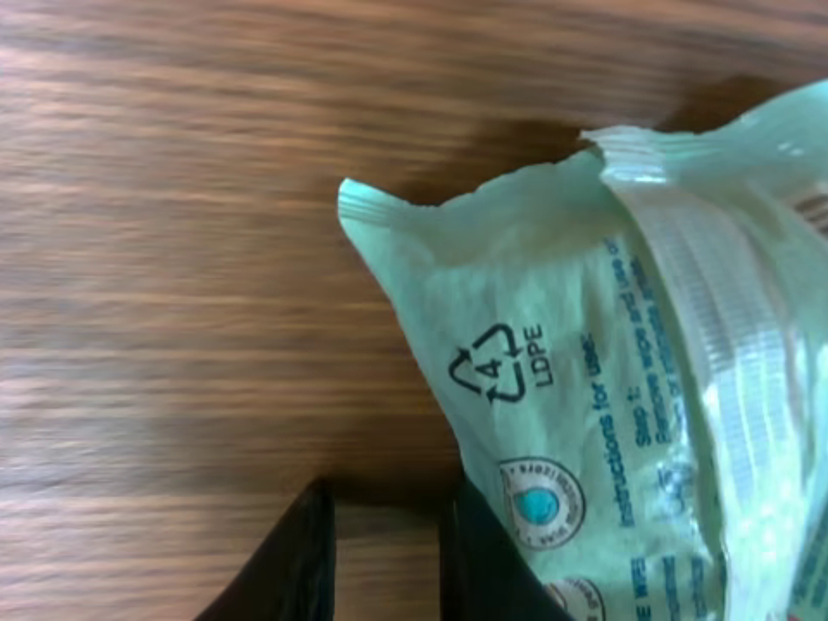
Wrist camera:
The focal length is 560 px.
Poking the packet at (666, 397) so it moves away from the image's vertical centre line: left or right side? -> Left
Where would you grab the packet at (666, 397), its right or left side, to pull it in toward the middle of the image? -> Left
